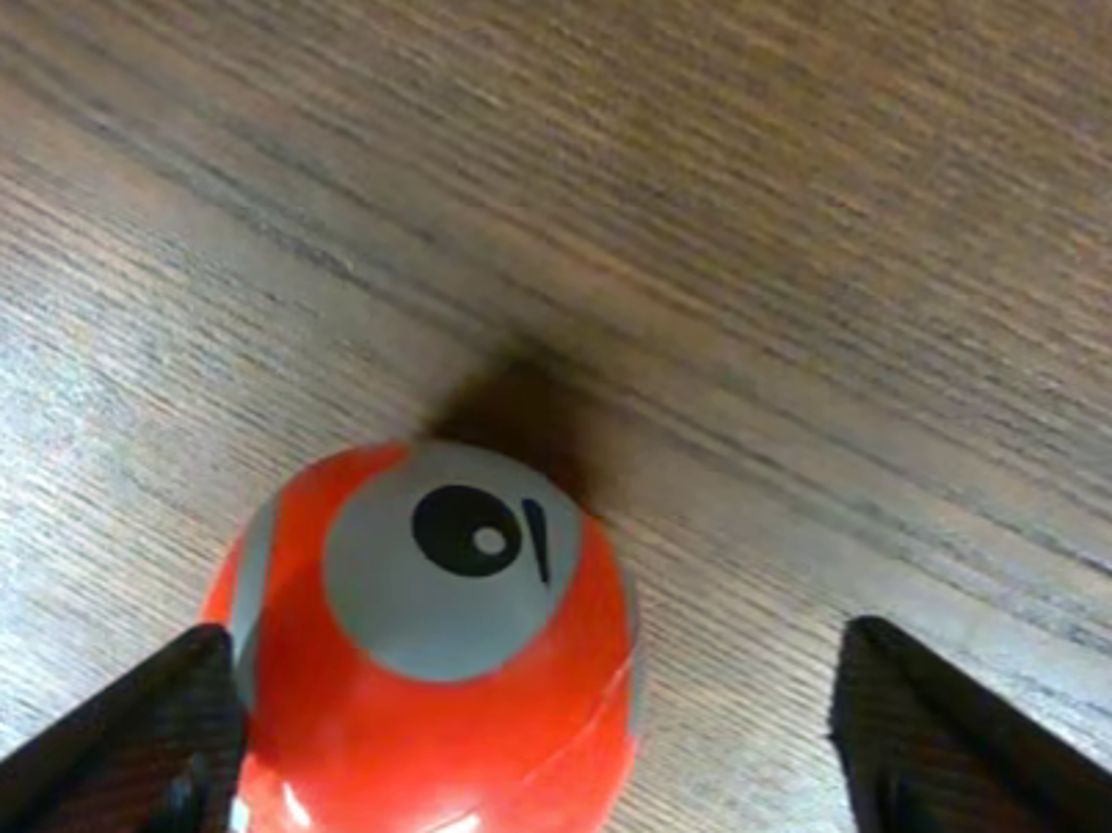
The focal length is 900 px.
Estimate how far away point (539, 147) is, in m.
0.130
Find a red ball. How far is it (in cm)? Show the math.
Pixel: (420, 597)
Endpoints: (236, 648), (636, 639)
Apparent span = √((636 - 236)² + (648 - 639)²) = 400 px
Real span ≈ 4.5 cm
Distance = focal length · real span / apparent span = 900 · 4.5 / 400 = 10.1 cm
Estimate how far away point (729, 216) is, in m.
0.128
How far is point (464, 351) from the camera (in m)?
0.141
